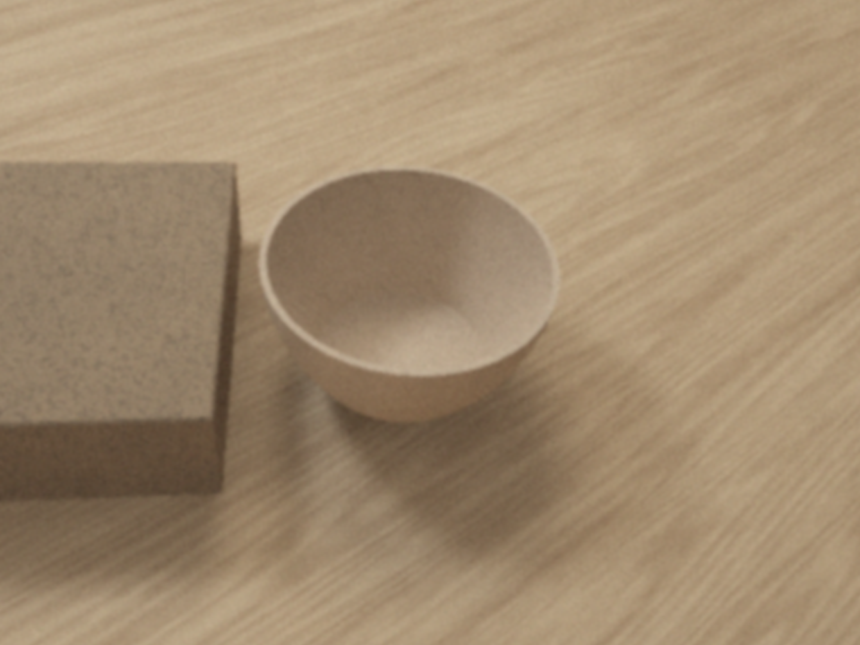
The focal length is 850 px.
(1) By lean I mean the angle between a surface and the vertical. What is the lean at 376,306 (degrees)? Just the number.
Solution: 89
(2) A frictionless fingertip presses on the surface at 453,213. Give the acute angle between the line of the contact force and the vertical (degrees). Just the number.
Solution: 76
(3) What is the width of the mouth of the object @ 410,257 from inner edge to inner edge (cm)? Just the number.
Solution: 9.6
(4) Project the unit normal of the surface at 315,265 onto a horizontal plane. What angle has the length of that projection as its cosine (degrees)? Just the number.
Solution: 24
